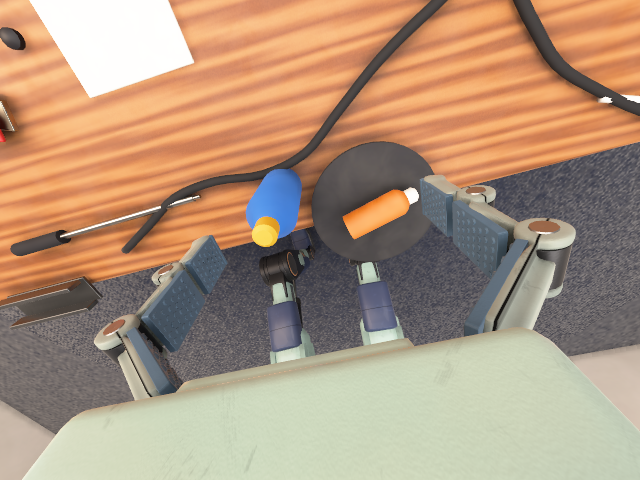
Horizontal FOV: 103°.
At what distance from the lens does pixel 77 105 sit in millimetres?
317

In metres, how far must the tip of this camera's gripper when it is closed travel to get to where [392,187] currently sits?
0.21

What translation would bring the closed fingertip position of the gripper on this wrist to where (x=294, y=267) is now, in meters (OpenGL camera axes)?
(-0.078, -0.098, -0.634)

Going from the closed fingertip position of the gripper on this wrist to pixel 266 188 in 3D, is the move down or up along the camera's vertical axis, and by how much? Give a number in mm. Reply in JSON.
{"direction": "up", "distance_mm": 45}

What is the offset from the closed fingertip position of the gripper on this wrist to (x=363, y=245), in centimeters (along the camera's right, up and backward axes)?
(6.9, -1.9, -21.8)

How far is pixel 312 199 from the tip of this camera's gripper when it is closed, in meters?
0.19

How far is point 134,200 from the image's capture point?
0.38 m

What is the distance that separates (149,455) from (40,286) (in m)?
0.63

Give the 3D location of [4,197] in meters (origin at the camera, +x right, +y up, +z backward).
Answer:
(-0.462, 0.062, -0.372)

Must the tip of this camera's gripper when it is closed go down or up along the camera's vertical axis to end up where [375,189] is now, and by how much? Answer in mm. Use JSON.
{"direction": "up", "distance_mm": 58}

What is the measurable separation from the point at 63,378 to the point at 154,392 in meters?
2.59

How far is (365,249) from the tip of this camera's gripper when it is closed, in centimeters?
23.4

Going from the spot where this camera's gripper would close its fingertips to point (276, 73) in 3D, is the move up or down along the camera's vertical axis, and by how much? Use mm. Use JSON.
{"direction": "up", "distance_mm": 188}

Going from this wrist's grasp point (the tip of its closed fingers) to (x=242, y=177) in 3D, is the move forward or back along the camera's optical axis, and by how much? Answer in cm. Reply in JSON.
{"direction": "forward", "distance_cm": 18.3}

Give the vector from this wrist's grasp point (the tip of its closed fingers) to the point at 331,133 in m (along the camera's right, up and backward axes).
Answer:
(0.018, 0.131, -0.168)

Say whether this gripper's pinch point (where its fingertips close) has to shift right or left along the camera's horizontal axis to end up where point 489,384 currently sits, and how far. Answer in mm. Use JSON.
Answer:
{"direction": "right", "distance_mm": 27}

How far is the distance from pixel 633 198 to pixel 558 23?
1495 millimetres

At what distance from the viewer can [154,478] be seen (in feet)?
0.12

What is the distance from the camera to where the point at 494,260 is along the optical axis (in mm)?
99

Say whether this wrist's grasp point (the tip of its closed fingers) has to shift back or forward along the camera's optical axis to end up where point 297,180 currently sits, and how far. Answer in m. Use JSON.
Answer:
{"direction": "forward", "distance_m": 0.175}
